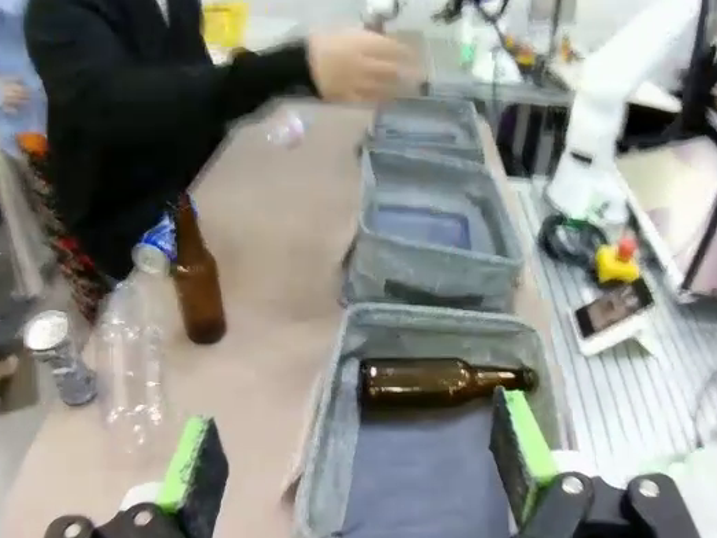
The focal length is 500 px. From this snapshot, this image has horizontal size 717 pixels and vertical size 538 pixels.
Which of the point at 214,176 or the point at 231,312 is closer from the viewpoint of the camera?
the point at 231,312

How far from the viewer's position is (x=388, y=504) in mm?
426

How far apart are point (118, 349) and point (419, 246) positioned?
383 millimetres

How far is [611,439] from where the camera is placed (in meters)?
0.641

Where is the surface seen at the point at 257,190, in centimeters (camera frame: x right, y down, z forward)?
(-18.2, -14.4, 88.1)

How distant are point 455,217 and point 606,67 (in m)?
0.486

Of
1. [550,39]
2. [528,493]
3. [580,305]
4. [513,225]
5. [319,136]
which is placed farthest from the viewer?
[550,39]

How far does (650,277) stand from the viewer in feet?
3.098

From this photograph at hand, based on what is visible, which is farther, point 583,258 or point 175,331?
point 583,258

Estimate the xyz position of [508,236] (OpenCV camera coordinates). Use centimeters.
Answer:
(21.0, -4.6, 67.4)

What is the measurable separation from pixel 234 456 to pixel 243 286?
26.4 centimetres

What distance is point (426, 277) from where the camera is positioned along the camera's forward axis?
0.594 m

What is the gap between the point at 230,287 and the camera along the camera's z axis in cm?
66.4

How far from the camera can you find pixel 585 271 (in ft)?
3.129

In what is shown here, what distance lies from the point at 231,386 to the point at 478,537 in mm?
307

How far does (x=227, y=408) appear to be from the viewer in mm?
507

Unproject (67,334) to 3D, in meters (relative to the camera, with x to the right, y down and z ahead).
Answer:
(-0.292, 0.064, 0.439)

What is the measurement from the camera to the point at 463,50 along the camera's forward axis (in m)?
2.484

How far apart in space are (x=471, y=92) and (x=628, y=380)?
1629 millimetres

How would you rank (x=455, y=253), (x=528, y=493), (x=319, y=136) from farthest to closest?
1. (x=319, y=136)
2. (x=455, y=253)
3. (x=528, y=493)

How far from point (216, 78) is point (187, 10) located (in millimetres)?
407

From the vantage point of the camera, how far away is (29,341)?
423 millimetres

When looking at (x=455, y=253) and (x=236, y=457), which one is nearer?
(x=236, y=457)
